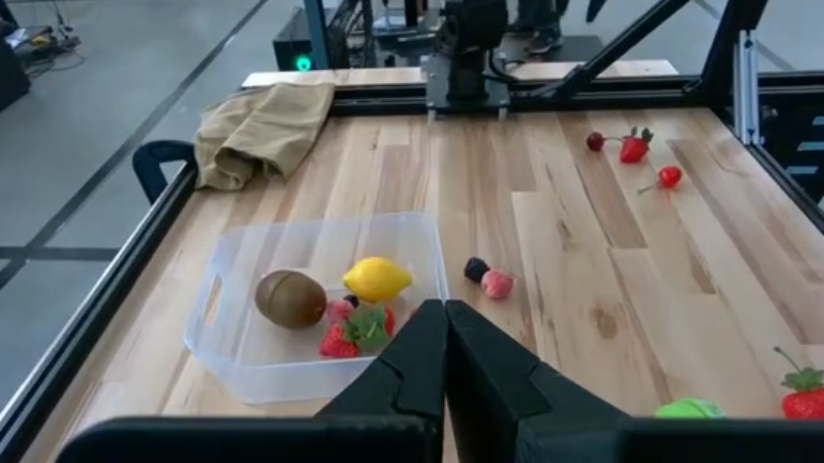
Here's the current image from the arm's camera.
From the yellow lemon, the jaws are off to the right as seen in the photo.
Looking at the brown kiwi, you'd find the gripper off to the right in this shot.
